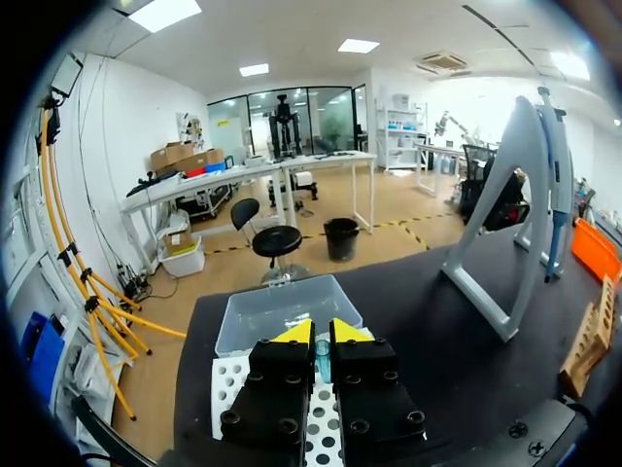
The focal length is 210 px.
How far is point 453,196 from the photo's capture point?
2.658 meters

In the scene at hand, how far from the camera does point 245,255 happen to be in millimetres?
1787

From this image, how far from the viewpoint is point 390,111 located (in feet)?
11.919

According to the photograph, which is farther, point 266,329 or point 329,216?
point 329,216

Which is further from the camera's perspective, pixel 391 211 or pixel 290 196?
pixel 391 211

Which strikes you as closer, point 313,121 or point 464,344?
point 464,344

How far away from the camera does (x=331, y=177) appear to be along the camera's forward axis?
4.001 m

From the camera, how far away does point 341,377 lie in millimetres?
68

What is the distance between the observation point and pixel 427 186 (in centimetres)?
320.2

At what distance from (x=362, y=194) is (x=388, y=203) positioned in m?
0.529

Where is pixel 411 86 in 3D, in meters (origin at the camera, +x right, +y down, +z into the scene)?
(2.110, -3.685, 3.431)

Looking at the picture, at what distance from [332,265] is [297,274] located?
0.951 feet

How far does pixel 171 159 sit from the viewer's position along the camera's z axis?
201.9cm

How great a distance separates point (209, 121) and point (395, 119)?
4.678 m

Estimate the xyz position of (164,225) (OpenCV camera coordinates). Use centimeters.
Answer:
(-207.9, -24.7, 216.3)

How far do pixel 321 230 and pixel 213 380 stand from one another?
2010 mm

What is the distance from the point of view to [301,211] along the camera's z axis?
256.1 cm

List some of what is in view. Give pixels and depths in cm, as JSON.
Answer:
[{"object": "white tip box", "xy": [234, 384], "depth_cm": 11.2}]
